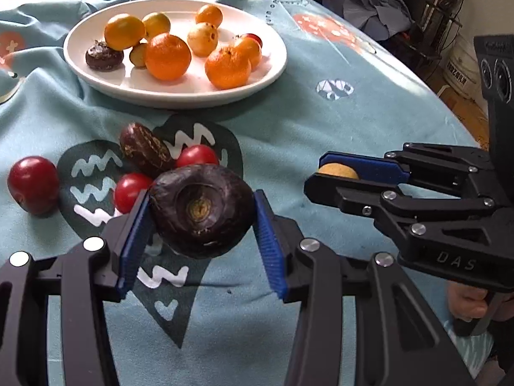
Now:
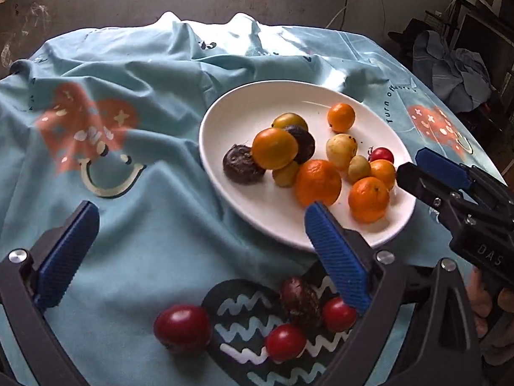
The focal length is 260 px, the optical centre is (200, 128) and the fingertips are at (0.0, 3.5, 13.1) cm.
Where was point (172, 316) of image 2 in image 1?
[20, 164]
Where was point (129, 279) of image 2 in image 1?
[1, 156]
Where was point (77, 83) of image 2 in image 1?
out of view
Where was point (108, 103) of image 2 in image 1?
[2, 37]
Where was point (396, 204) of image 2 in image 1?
[264, 76]
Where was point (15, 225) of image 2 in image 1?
out of view
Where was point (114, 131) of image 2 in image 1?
[5, 57]
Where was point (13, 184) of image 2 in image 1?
out of view
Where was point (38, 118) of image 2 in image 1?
out of view
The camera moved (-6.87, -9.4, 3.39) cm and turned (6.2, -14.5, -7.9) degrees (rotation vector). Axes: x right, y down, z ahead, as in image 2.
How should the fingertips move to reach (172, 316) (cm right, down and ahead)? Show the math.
Match in image 1: (20, 164)
Lens distortion: too large to triangulate
Estimated depth ~ 13.3 cm
Right of the camera ~ -1.8 cm
Down from the camera ~ 12.0 cm
Offset = (right, down, depth) - fingertips = (-1.8, 12.0, 13.3) - (0.0, 3.5, 13.1) = (-1.8, 8.5, 0.2) cm
Would closing now pinch that exact spot? no
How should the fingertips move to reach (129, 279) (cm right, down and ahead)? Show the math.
Match in image 1: (1, 156)
Lens distortion: too large to triangulate
Estimated depth ~ 17.4 cm
Right of the camera ~ -5.6 cm
Down from the camera ~ 11.9 cm
Offset = (right, down, depth) - fingertips = (-5.6, 11.9, 17.4) - (0.0, 3.5, 13.1) = (-5.6, 8.4, 4.3) cm
Would closing now pinch that exact spot? no
